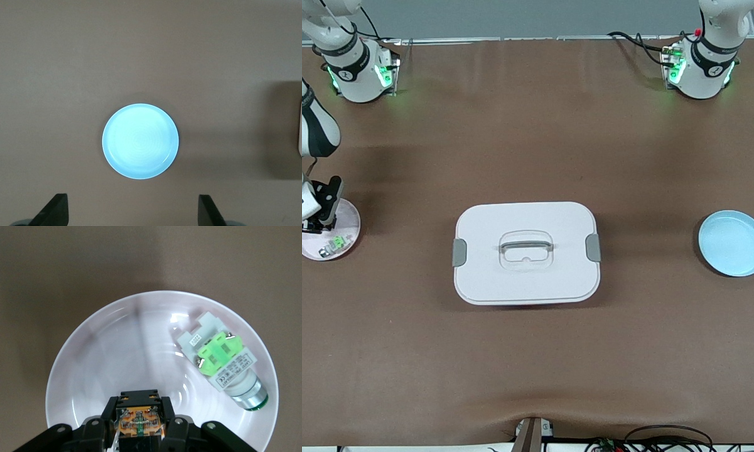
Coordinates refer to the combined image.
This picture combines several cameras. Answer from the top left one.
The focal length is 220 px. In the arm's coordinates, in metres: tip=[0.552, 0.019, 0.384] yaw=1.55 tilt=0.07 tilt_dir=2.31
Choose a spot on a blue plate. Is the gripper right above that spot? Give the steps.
Blue plate: at (140, 141)
Spot straight below the gripper: (135, 142)
Gap right in the image ≈ 0.013 m
Gap up in the image ≈ 0.002 m
Image right, in the arm's axes = (cos(yaw), sin(yaw)) = (cos(1.55), sin(1.55)) = (0.021, 1.000)
Image up, in the arm's axes = (-sin(yaw), cos(yaw)) = (-1.000, 0.021)
Move = gap right × image right + gap up × image up = 0.013 × (0.021, 1.000) + 0.002 × (-1.000, 0.021) = (-0.002, 0.013) m
Target = tip + move = (0.552, 0.019) + (-0.002, 0.013) = (0.550, 0.032) m
Length of the move = √((-0.002)² + 0.013²) = 0.013 m
Lined up (within 0.02 m)? 0.013 < 0.02, so yes
